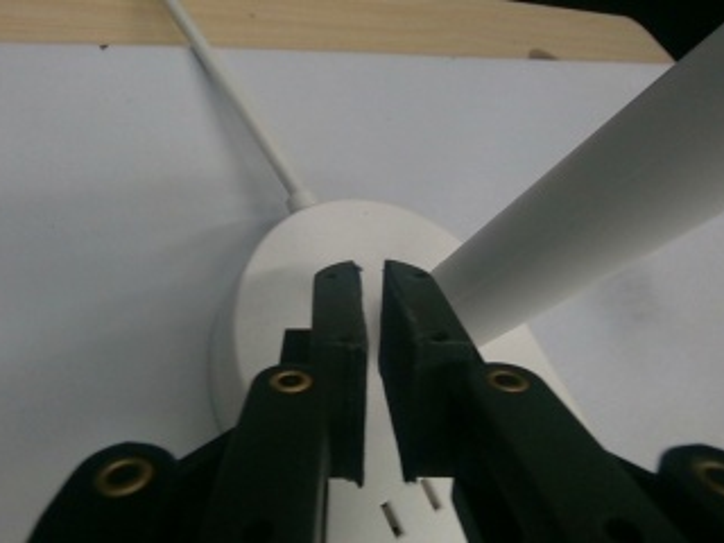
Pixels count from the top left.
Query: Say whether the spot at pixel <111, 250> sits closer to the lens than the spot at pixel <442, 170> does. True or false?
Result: true
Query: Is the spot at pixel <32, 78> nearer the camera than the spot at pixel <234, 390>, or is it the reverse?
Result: the spot at pixel <234, 390>
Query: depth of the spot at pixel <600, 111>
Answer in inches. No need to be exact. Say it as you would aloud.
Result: fourteen inches
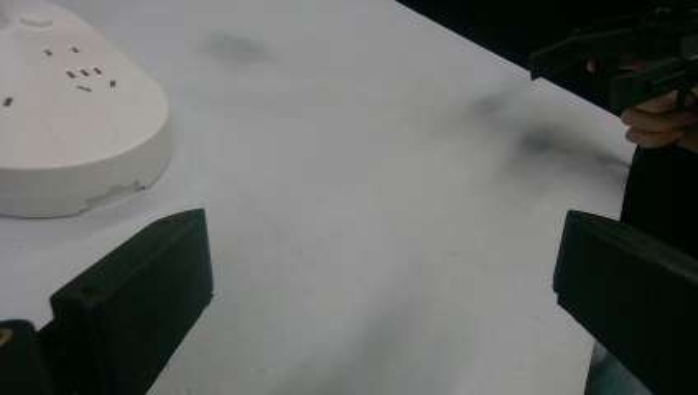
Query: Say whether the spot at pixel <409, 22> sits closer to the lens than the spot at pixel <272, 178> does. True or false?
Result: false
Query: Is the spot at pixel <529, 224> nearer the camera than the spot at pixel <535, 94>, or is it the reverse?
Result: the spot at pixel <529, 224>
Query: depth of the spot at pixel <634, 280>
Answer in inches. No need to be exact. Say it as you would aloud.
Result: three inches
